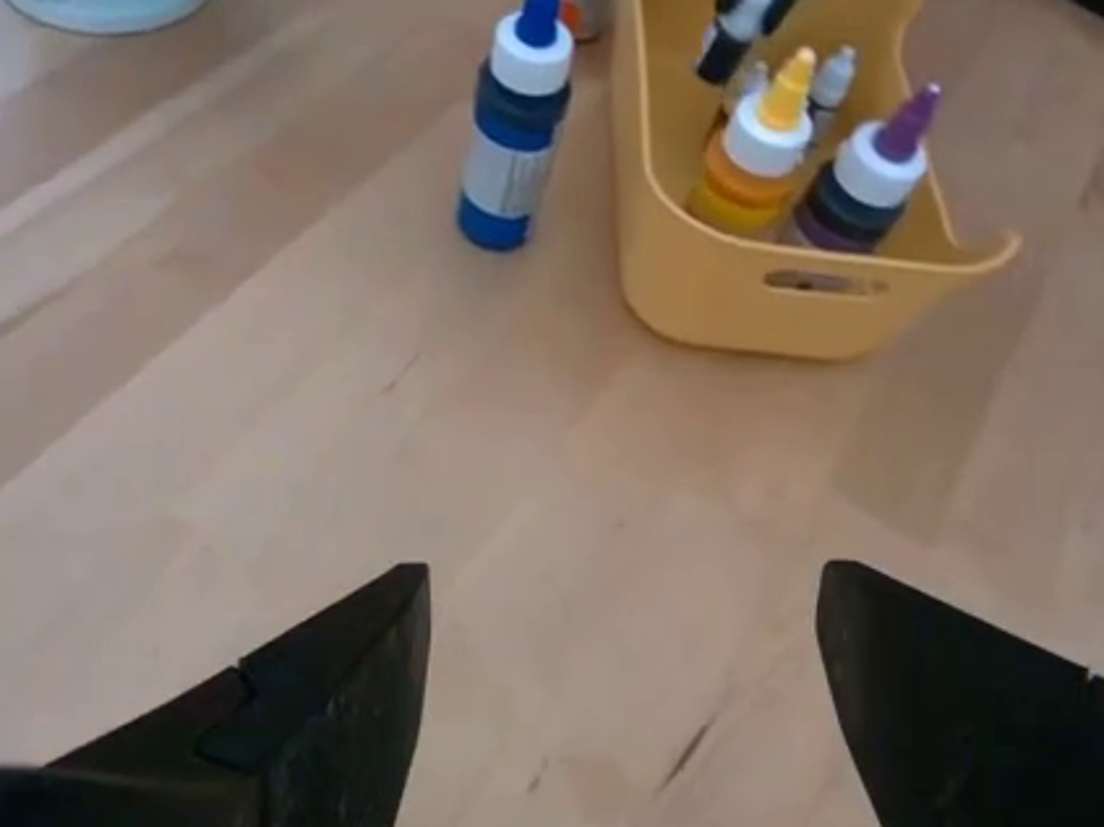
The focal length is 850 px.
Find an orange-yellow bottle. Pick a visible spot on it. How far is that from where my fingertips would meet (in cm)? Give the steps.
Where the fingertips would meet: pixel (600, 600), depth ≈ 11.0 cm
Orange-yellow bottle: pixel (755, 152), depth ≈ 28.9 cm
Forward = object depth - fingertip depth = 28.9 - 11.0 = 17.9 cm
Right of the fingertips ≈ 7.0 cm
Down from the fingertips ≈ -12.2 cm
Distance = sqrt(forward^2 + right^2 + down^2) = sqrt(17.9^2 + 7.0^2 + (-12.2)^2) = 22.8 cm
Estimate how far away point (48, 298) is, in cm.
31.8
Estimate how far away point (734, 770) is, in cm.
28.1
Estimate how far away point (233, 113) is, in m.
0.38
